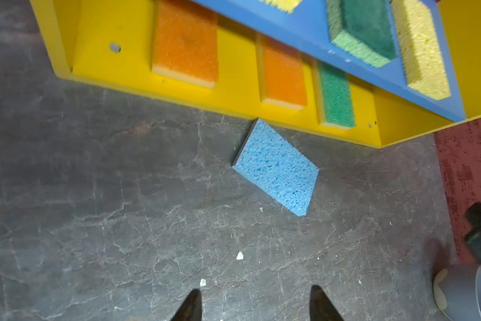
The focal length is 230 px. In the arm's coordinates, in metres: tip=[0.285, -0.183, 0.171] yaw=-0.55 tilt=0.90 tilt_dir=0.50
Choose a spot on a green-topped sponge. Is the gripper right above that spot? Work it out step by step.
Green-topped sponge: at (335, 109)
Going straight down, the gripper lands at: (165, 266)
Error right in the picture ≈ 0.229 m
Error up in the picture ≈ 0.207 m
Picture right, in the arm's axes = (cos(yaw), sin(yaw)) = (cos(-0.55), sin(-0.55)) = (0.853, -0.523)
Picture up, in the arm's axes = (-sin(yaw), cos(yaw)) = (0.523, 0.853)
Move = error right * picture right + error up * picture up = 0.229 * (0.853, -0.523) + 0.207 * (0.523, 0.853) = (0.304, 0.057) m
Goal = tip + move = (0.285, -0.183) + (0.304, 0.057) = (0.589, -0.126) m
Length of the move = sqrt(0.304^2 + 0.057^2) = 0.309 m
Lined up (within 0.02 m)? 0.309 >= 0.02, so no
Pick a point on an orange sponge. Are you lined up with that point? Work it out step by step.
Orange sponge: at (186, 23)
Going straight down, the gripper lands at: (165, 266)
Error right in the picture ≈ -0.009 m (as if seen from straight overhead; perspective puts the point's pixel right of the landing spot)
Error up in the picture ≈ 0.236 m
Picture right, in the arm's axes = (cos(yaw), sin(yaw)) = (cos(-0.55), sin(-0.55)) = (0.853, -0.523)
Picture up, in the arm's axes = (-sin(yaw), cos(yaw)) = (0.523, 0.853)
Move = error right * picture right + error up * picture up = -0.009 * (0.853, -0.523) + 0.236 * (0.523, 0.853) = (0.116, 0.206) m
Goal = tip + move = (0.285, -0.183) + (0.116, 0.206) = (0.401, 0.023) m
Length of the move = sqrt(0.116^2 + 0.206^2) = 0.236 m
Lined up (within 0.02 m)? 0.236 >= 0.02, so no
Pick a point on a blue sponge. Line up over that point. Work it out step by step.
Blue sponge: at (268, 162)
Going straight down, the gripper lands at: (165, 266)
Error right in the picture ≈ 0.115 m
Error up in the picture ≈ 0.114 m
Picture right, in the arm's axes = (cos(yaw), sin(yaw)) = (cos(-0.55), sin(-0.55)) = (0.853, -0.523)
Picture up, in the arm's axes = (-sin(yaw), cos(yaw)) = (0.523, 0.853)
Move = error right * picture right + error up * picture up = 0.115 * (0.853, -0.523) + 0.114 * (0.523, 0.853) = (0.158, 0.037) m
Goal = tip + move = (0.285, -0.183) + (0.158, 0.037) = (0.443, -0.146) m
Length of the move = sqrt(0.158^2 + 0.037^2) = 0.162 m
Lined up to begin with (within 0.02 m)? 0.162 >= 0.02, so no
